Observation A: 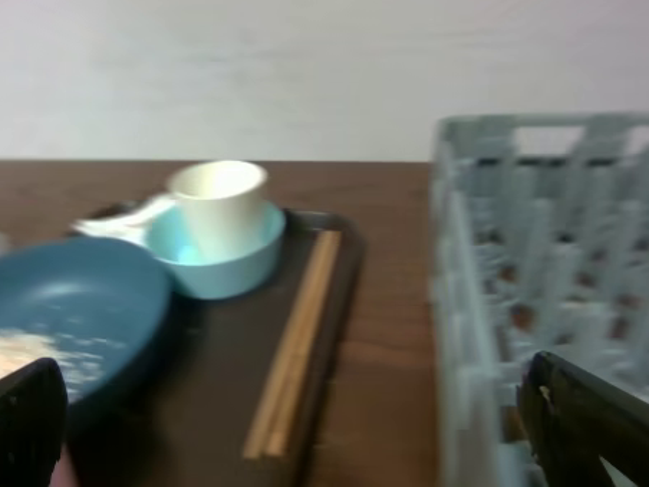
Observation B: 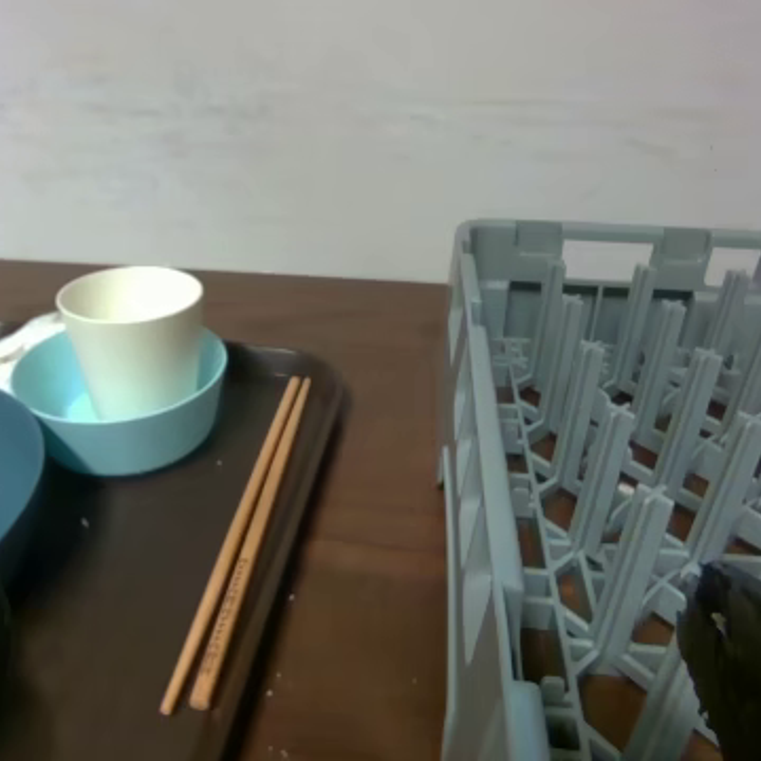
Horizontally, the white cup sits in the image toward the left.
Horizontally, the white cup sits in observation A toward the left.
